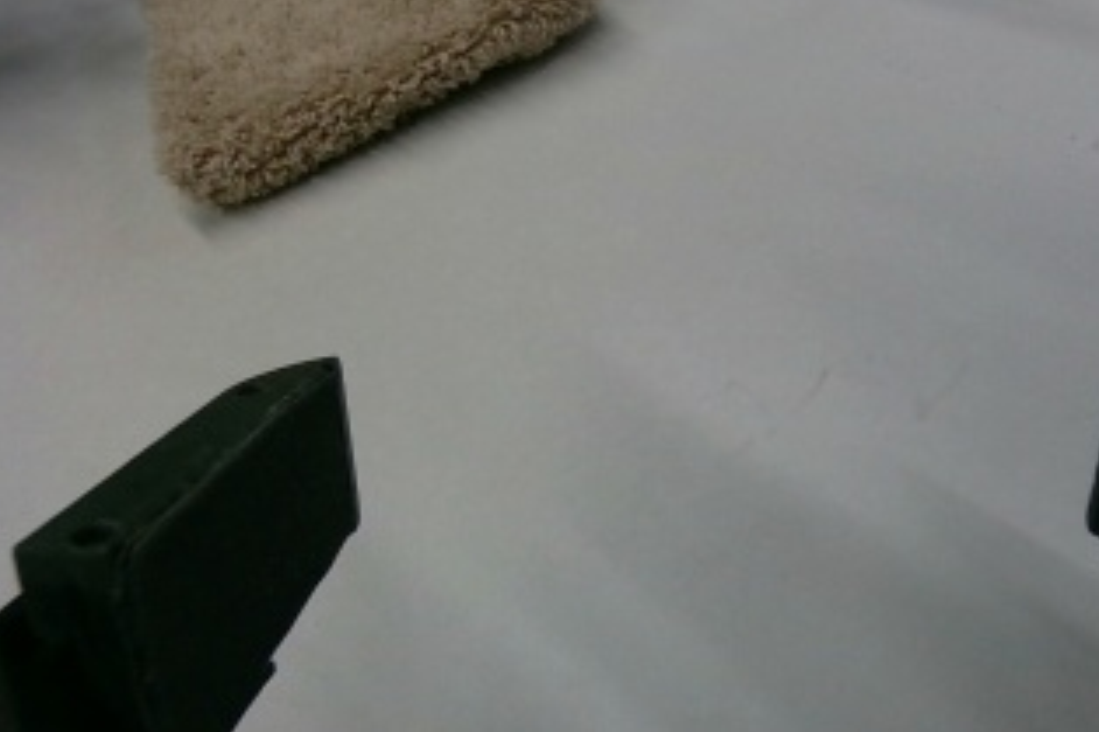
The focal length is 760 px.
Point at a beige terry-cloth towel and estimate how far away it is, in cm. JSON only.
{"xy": [327, 12], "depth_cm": 22.0}
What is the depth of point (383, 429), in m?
0.155
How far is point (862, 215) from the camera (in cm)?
16.2
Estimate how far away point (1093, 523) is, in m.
0.090
